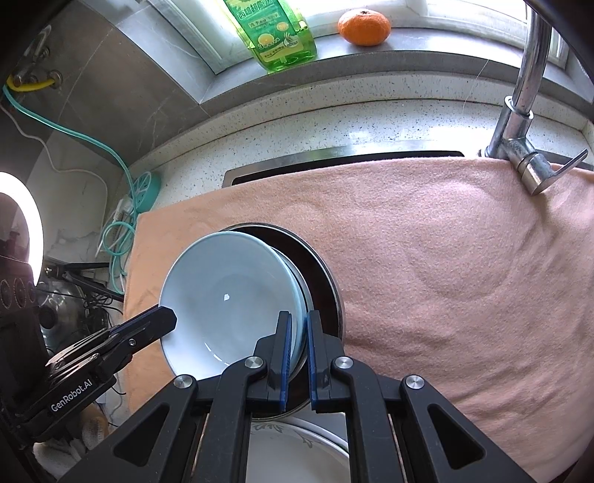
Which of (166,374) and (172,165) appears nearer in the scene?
(166,374)

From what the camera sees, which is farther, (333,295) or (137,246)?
(137,246)

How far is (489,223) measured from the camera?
15.8cm

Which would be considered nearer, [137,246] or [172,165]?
[137,246]

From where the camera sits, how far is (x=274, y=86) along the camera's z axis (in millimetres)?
285

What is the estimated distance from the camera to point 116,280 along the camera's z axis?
1.319 feet

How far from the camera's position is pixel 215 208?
0.936 ft

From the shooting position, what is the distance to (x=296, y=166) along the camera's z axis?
29.3cm

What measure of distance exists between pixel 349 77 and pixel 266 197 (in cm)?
22.3

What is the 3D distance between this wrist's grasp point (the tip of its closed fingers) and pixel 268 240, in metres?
0.058

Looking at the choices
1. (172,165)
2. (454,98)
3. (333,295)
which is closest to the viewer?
(333,295)

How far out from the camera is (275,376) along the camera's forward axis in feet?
0.238

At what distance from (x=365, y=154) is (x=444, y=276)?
177 millimetres

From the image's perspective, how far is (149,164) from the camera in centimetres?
44.8

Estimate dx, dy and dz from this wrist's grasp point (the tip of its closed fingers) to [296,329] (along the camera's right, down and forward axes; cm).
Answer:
(-0.2, 0.0, -1.4)

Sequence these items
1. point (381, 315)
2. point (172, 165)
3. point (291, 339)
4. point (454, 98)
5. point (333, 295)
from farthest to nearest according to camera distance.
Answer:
point (172, 165)
point (454, 98)
point (381, 315)
point (333, 295)
point (291, 339)

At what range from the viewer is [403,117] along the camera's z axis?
25.7 centimetres

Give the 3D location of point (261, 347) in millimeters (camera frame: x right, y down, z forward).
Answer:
(-15, 38, 91)

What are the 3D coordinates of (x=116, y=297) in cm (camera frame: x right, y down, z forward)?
(-37.6, 8.2, 35.8)

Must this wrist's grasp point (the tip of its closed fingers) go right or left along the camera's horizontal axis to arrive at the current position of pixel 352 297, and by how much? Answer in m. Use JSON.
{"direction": "right", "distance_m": 0.045}

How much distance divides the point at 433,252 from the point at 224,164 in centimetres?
34.2

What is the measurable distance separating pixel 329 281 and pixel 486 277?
5.82 inches

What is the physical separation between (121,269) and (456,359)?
611 millimetres

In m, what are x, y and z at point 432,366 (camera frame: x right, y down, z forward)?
(0.111, 0.090, 0.151)

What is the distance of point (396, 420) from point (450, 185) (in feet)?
0.697

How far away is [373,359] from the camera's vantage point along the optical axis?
171mm

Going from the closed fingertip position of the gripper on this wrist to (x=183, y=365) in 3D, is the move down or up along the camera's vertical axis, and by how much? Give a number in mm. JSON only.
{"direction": "down", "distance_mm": 40}
